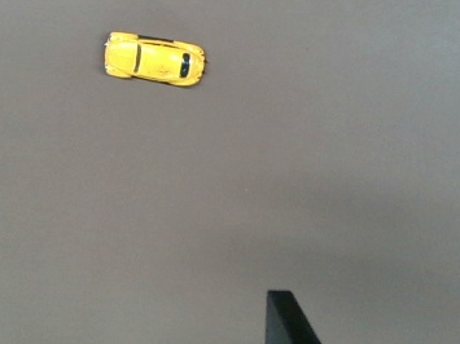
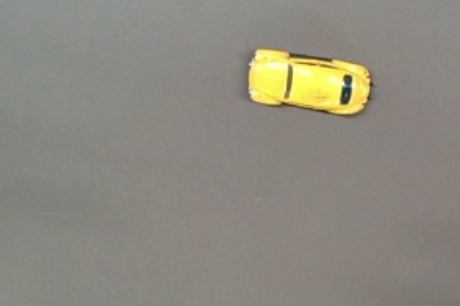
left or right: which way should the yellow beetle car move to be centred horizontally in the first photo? right
